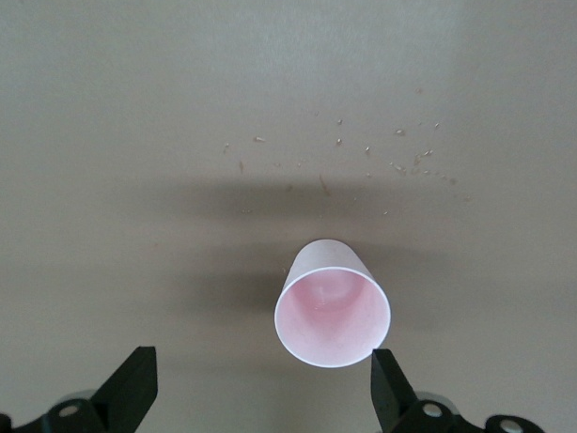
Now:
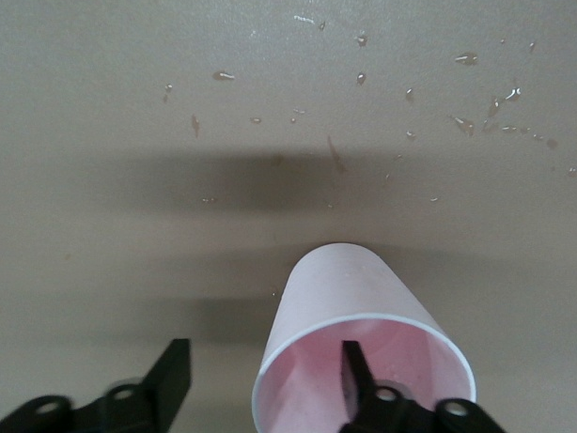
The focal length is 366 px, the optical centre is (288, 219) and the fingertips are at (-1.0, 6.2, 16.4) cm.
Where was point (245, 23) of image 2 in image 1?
[271, 111]
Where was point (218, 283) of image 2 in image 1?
[250, 263]
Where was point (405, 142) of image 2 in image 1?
[365, 179]
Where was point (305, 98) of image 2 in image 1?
[306, 152]
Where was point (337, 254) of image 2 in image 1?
[323, 244]
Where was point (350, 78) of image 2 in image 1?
[332, 142]
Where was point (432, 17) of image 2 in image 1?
[379, 110]
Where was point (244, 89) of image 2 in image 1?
[271, 147]
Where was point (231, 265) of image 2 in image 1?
[259, 252]
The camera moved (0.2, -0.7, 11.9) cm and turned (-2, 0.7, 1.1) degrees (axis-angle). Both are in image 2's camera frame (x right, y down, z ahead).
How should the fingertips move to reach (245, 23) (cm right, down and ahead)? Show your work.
Same point in image 1: (271, 111)
Lens distortion: small
With the camera's turn undone = (271, 111) rotated by (2, -0.7, -1.1) degrees = (264, 97)
Disparity in y = 97 - 23 = 74 px
Pixels from centre = 97 - 219 = -122 px
Depth = (focal length * move down - pixels from centre * move ahead) / disparity = (366 * (-0.7) - (-122) * 11.9) / 74 = (-256.2 - (-1451.8)) / 74 = 1195.6 / 74 = 16.2 cm
Right of the camera = (x - centre x) * depth / focal length = (245 - 288) * 16.2 / 366 = -1.9 cm
Down from the camera = (y - centre y) * depth / focal length = (23 - 219) * 16.2 / 366 = -8.7 cm
Offset = (right, down, depth) - fingertips = (-1.9, -8.7, 16.2) - (-1.0, 6.2, 16.4) = (-0.9, -14.9, -0.2) cm
If I closed now, would that point be between the fingertips? no
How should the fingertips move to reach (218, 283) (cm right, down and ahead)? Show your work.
Same point in image 1: (250, 263)
Lens distortion: small
With the camera's turn undone = (250, 263) rotated by (2, -0.7, -1.1) degrees = (246, 251)
Disparity in y = 251 - 283 = -32 px
Pixels from centre = 251 - 219 = 32 px
Depth = (focal length * move down - pixels from centre * move ahead) / disparity = (366 * (-0.7) - 32 * 11.9) / (-32) = (-256.2 - 380.8) / (-32) = -637 / (-32) = 19.9 cm
Right of the camera = (x - centre x) * depth / focal length = (218 - 288) * 19.9 / 366 = -3.8 cm
Down from the camera = (y - centre y) * depth / focal length = (283 - 219) * 19.9 / 366 = 3.5 cm
Offset = (right, down, depth) - fingertips = (-3.8, 3.5, 19.9) - (-1.0, 6.2, 16.4) = (-2.8, -2.7, 3.5) cm
If I closed now, would that point be between the fingertips? no
